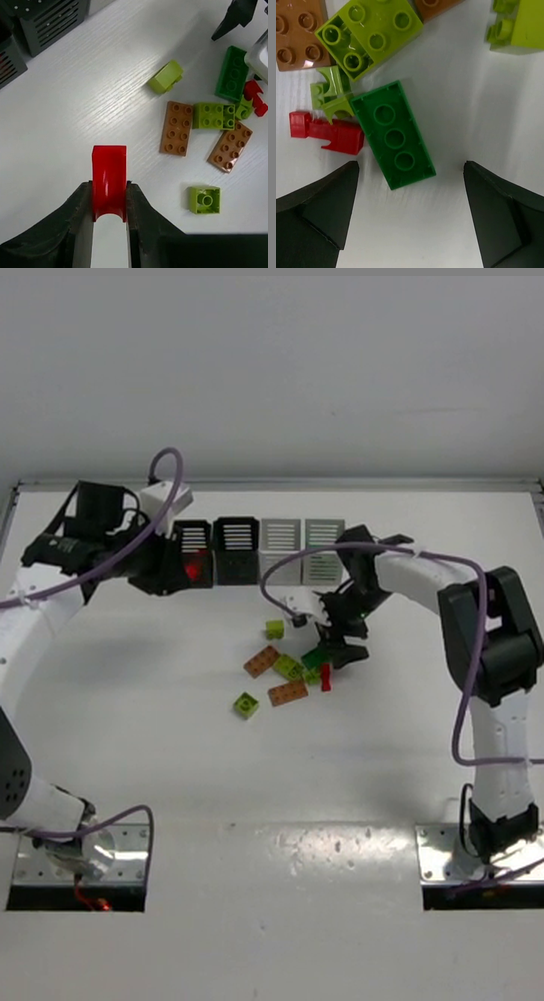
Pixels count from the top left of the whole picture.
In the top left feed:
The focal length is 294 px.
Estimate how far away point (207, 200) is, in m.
0.36
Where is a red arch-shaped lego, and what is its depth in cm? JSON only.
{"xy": [109, 172], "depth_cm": 13.6}
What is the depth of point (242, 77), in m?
0.37
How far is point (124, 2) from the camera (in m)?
0.35
